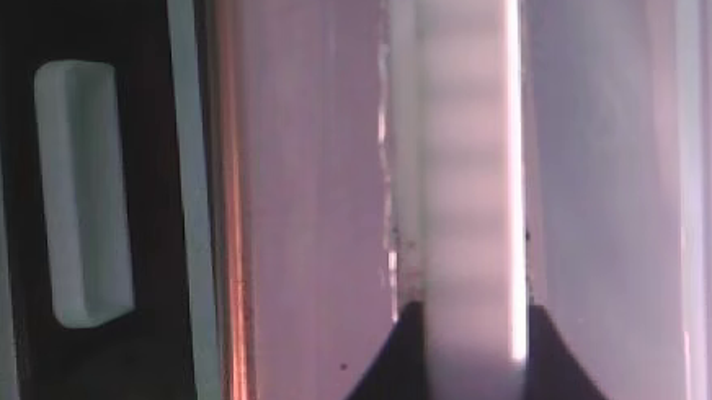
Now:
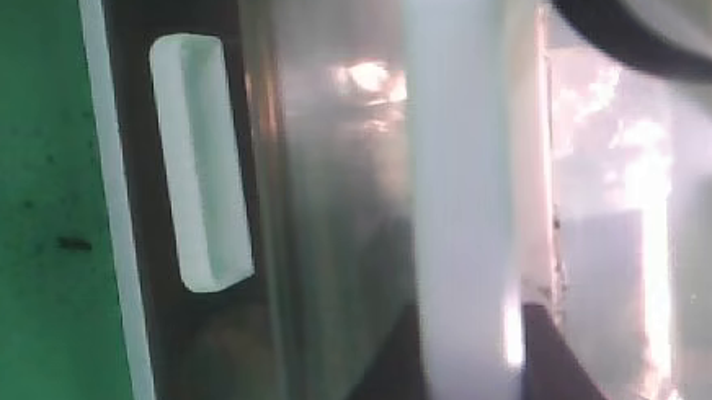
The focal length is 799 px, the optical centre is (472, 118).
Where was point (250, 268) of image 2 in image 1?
[130, 303]
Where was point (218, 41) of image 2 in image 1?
[111, 69]
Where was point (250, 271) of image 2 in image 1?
[130, 307]
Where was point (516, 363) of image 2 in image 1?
moved
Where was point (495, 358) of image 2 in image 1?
moved
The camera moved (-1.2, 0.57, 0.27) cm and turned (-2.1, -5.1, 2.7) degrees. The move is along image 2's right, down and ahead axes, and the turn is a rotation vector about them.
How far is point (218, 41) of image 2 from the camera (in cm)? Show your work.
In image 1: (111, 69)
Lens distortion: small
Without the rotation = (111, 69) rotated by (2.1, 5.1, -2.7) degrees = (190, 57)
Disparity in x = 190 - 218 = -28 px
Pixels from centre = 190 - 472 = -282 px
Depth = (focal length × move right - pixels from centre × move ahead) / disparity = (799 × (-1.2) - (-282) × 0.27) / (-28) = (-958.8 - (-76.14)) / (-28) = -882.66 / (-28) = 31.5 cm
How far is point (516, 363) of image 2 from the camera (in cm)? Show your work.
In image 1: it moved, so can't triangulate
Estimated depth ≈ 9.4 cm
